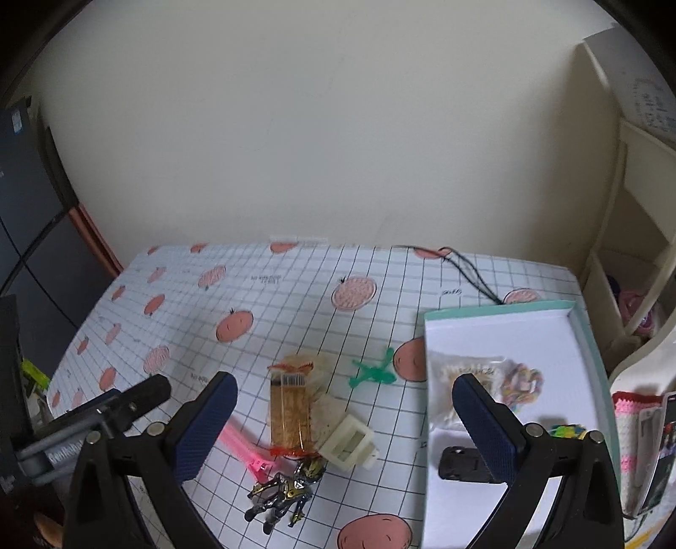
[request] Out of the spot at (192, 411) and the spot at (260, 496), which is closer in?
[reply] the spot at (192, 411)
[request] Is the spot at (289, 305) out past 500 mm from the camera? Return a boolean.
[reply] false
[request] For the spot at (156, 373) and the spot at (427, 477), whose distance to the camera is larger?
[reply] the spot at (156, 373)
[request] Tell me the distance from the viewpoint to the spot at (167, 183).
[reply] 588 mm
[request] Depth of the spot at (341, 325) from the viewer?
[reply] 353 mm
